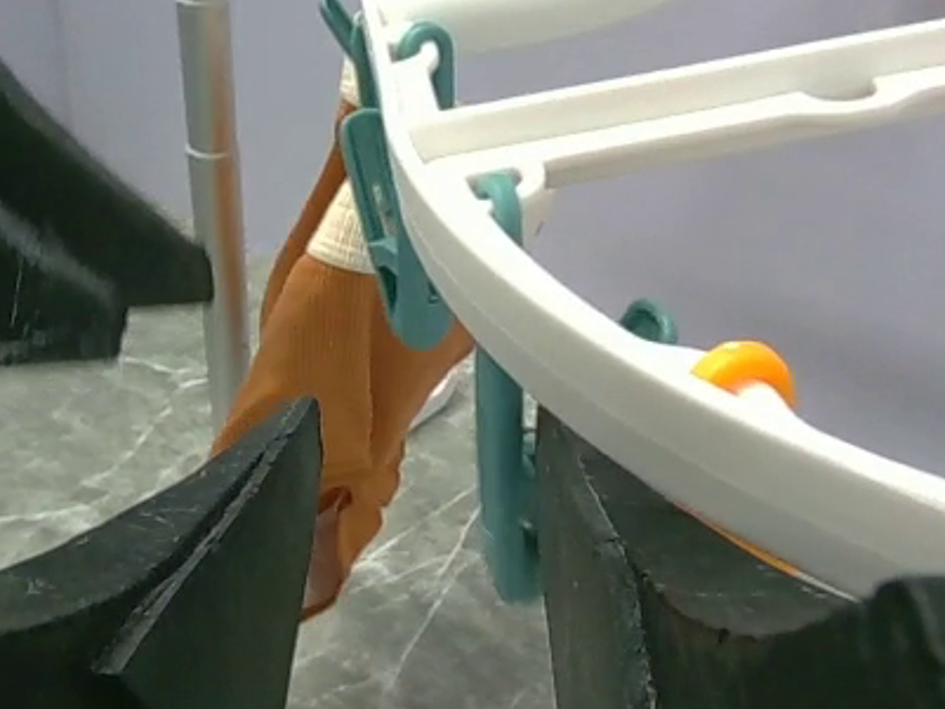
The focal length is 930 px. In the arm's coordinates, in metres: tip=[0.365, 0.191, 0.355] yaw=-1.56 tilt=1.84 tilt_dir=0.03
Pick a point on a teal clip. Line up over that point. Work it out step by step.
Teal clip: pixel (505, 479)
Going straight down, the gripper lands at: (423, 422)
Gap right in the picture ~ 0.014 m
Gap up in the picture ~ -0.001 m
Picture right, in the arm's axes = (cos(yaw), sin(yaw)) = (cos(-1.56), sin(-1.56)) = (0.011, -1.000)
Picture up, in the arm's axes = (-sin(yaw), cos(yaw)) = (1.000, 0.011)
Move = gap right * picture right + gap up * picture up = 0.014 * (0.011, -1.000) + (-0.001) * (1.000, 0.011) = (-0.001, -0.014) m
New position = tip + move = (0.365, 0.191) + (-0.001, -0.014) = (0.364, 0.177) m
Distance to move = sqrt((-0.001)**2 + (-0.014)**2) = 0.014 m
Already lined up (within 0.02 m)? 0.014 < 0.02, so yes
